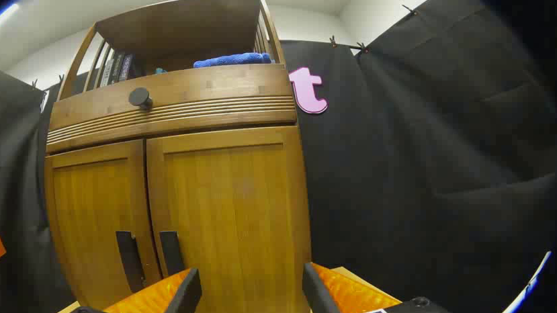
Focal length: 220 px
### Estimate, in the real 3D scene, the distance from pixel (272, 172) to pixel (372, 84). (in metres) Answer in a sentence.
A straight line from pixel (272, 172) to pixel (372, 84) would be 1.053 m long.

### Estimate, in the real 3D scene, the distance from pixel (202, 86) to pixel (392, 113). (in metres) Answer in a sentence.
A straight line from pixel (202, 86) to pixel (392, 113) would be 0.981 m long.

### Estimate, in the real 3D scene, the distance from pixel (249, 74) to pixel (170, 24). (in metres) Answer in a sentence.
A straight line from pixel (249, 74) to pixel (170, 24) would be 0.489 m long.

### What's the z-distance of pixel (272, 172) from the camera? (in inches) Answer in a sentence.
In camera coordinates, pixel (272, 172) has a depth of 14.7 in.

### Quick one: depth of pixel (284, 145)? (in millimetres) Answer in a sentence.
Pixel (284, 145) appears at a camera distance of 385 mm.

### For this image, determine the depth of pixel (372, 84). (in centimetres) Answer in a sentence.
Pixel (372, 84) appears at a camera distance of 110.3 cm.

